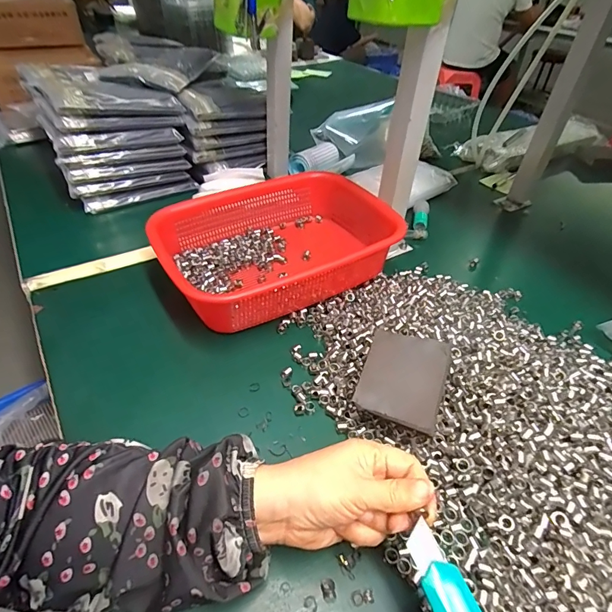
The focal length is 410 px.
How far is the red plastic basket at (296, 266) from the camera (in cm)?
51.3
